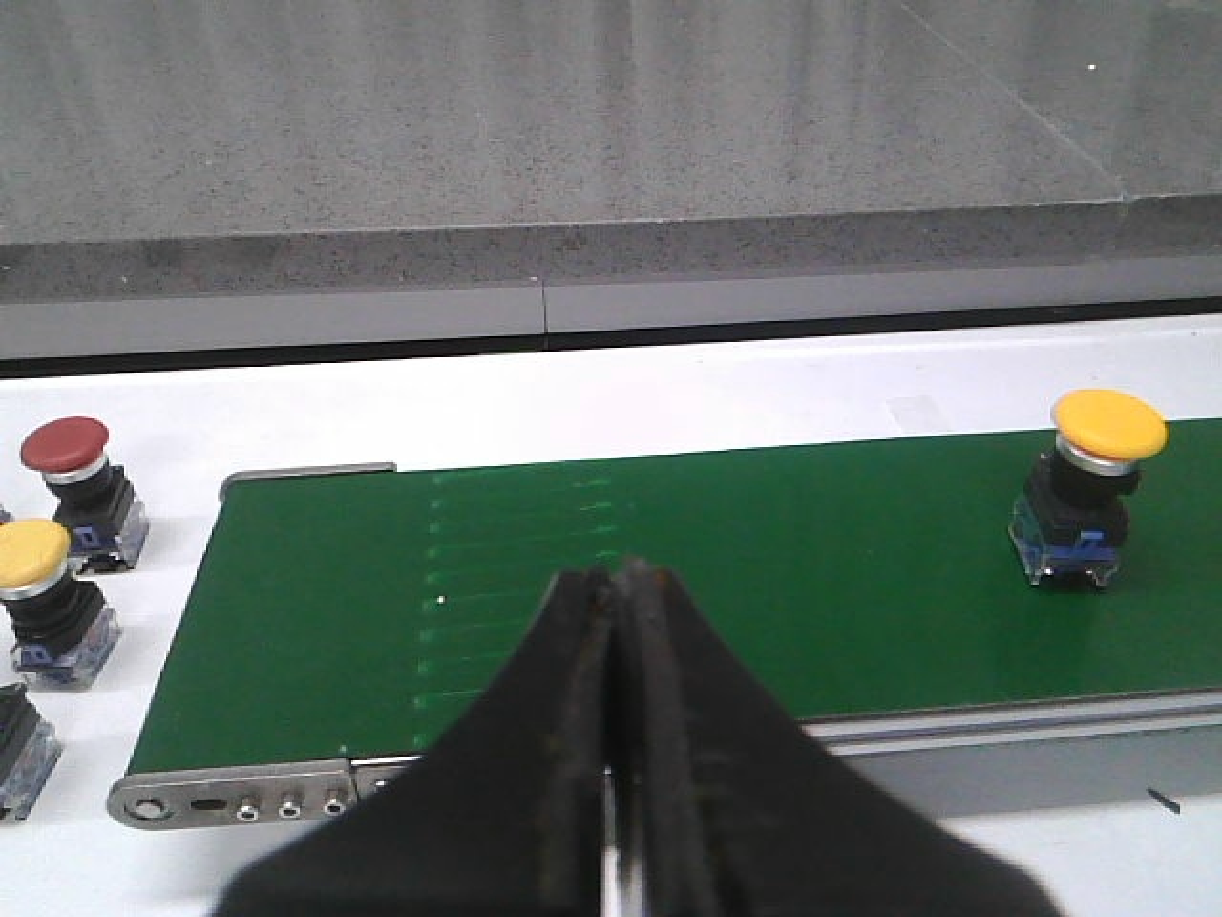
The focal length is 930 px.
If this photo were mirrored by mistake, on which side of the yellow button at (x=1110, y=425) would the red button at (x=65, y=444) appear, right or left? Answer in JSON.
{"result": "right"}
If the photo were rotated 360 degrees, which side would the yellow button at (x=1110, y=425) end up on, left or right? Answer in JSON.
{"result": "right"}
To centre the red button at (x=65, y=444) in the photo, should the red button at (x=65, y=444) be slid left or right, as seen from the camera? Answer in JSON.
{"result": "right"}
